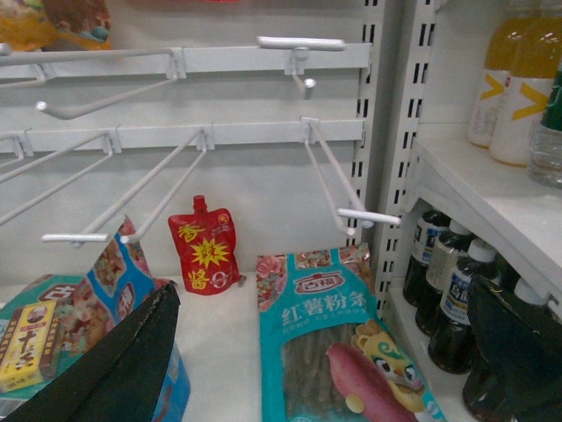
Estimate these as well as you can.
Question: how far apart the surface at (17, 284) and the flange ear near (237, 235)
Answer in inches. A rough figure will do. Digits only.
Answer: No flange ear visible.

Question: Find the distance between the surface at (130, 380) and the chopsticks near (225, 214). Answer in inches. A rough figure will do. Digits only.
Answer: No chopsticks in this image.

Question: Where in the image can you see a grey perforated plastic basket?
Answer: Not in view.

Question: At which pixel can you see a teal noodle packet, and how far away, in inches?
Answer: (330, 352), 17 inches

